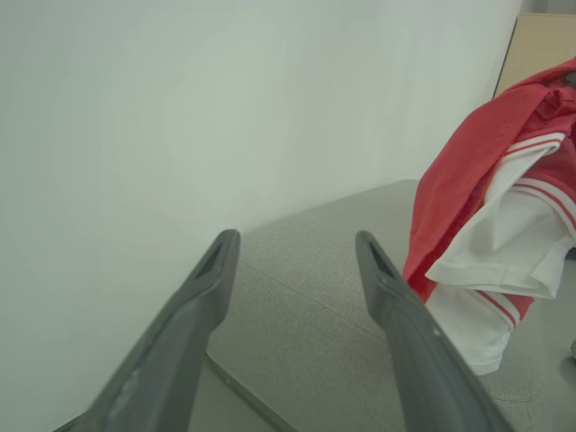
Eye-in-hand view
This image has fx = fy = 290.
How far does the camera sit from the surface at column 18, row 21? I'd say 0.286 meters.
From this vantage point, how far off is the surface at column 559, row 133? Approximately 0.192 meters.
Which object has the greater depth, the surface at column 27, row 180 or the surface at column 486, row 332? The surface at column 27, row 180 is further.
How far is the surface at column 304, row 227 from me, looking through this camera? Somewhere near 0.592 meters.
